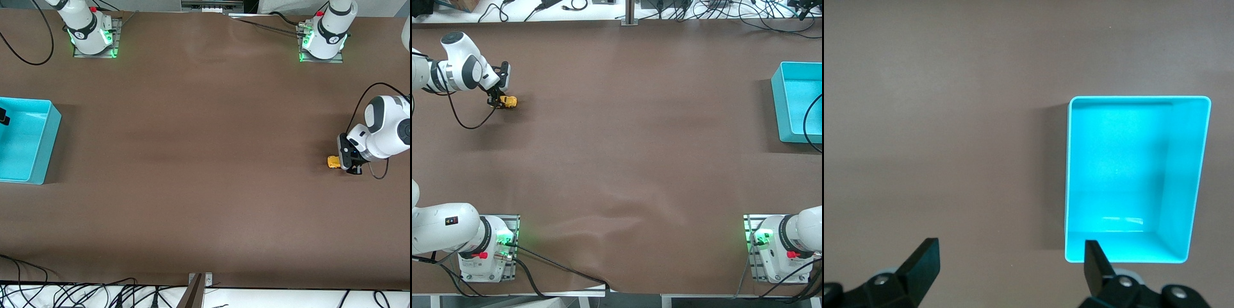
From where the picture was taken, the spot at column 990, row 209 is about 57.6 cm away.
Measured from the camera, the empty bin at column 1182, row 180 is 49.0 cm away.
Looking through the camera, the spot at column 1067, row 252 is about 50.5 cm away.
In camera coordinates, the spot at column 1173, row 241 has a depth of 51.6 cm.
The picture puts the spot at column 1099, row 18 at a depth of 48.8 cm.
